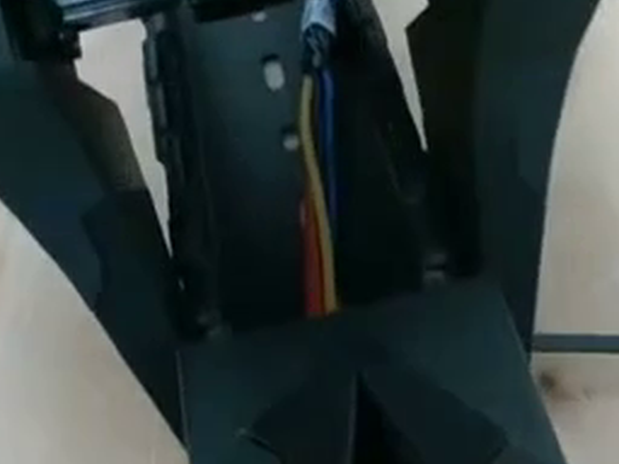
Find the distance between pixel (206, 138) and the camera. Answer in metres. 0.135 metres
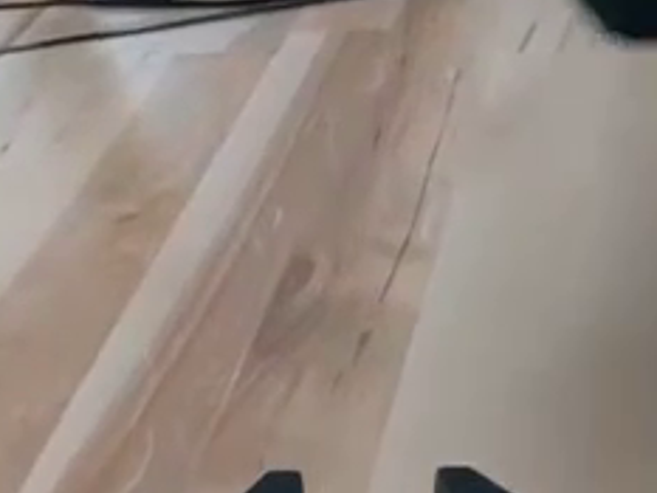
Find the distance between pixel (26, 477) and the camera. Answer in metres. 0.227 metres
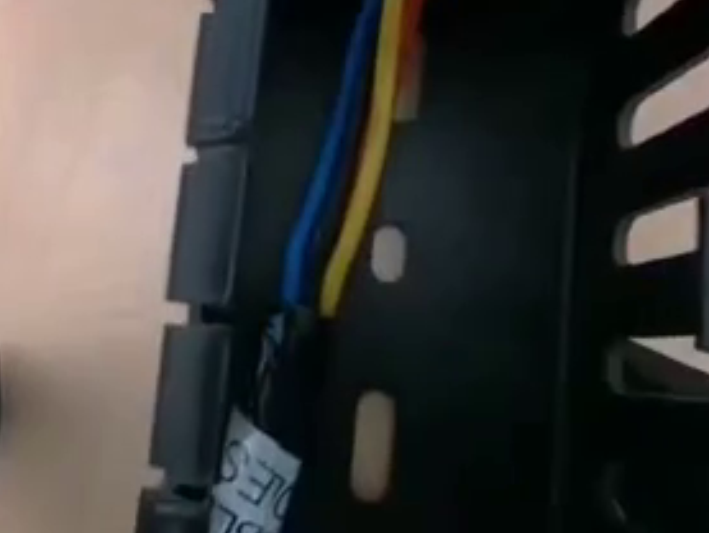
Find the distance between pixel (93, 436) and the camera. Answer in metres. 0.108 metres
